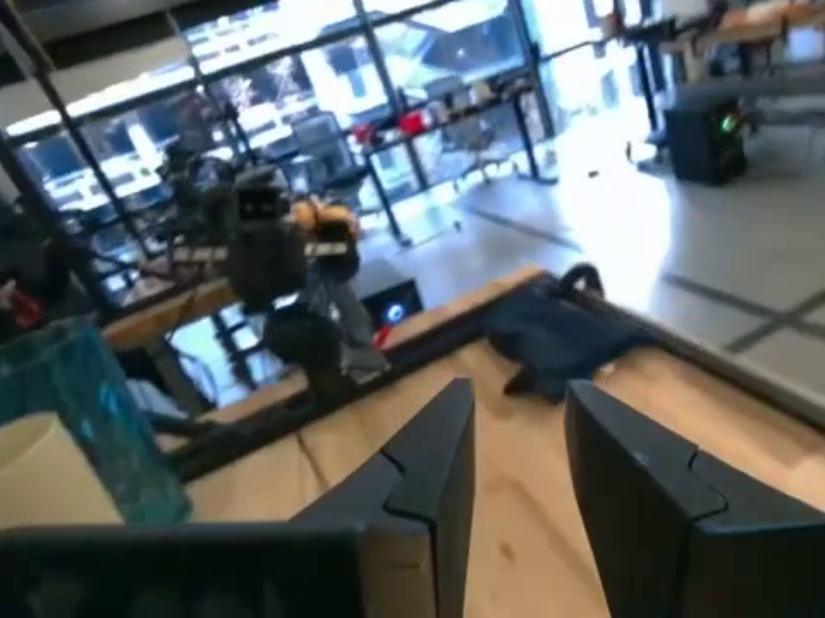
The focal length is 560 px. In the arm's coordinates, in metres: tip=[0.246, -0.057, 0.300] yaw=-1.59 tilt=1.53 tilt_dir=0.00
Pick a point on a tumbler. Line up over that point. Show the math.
Tumbler: pixel (91, 412)
Where the gripper would land: below the picture
Error right in the picture ≈ -0.294 m
Error up in the picture ≈ 0.206 m
Picture right, in the arm's axes = (cos(yaw), sin(yaw)) = (cos(-1.59), sin(-1.59)) = (-0.019, -1.000)
Picture up, in the arm's axes = (-sin(yaw), cos(yaw)) = (1.000, -0.019)
Move = error right × picture right + error up × picture up = -0.294 × (-0.019, -1.000) + 0.206 × (1.000, -0.019) = (0.212, 0.290) m
Target = tip + move = (0.246, -0.057) + (0.212, 0.290) = (0.458, 0.233) m
Distance to move = √(0.212² + 0.290²) = 0.359 m
Lined up before moving (within 0.02 m)? 0.359 ≥ 0.02, so no
